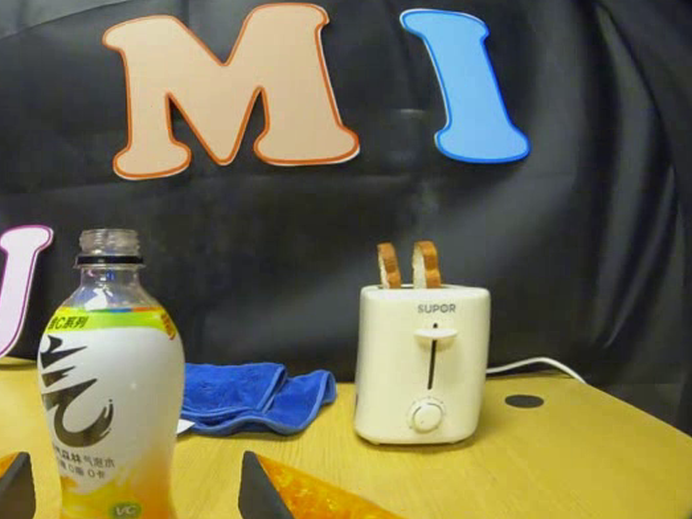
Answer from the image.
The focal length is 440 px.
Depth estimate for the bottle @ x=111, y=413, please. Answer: 13.2cm
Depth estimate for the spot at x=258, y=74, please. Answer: 61.5cm
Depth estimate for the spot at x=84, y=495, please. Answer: 12.9cm
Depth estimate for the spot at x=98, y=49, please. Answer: 59.3cm
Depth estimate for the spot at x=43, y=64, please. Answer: 58.8cm
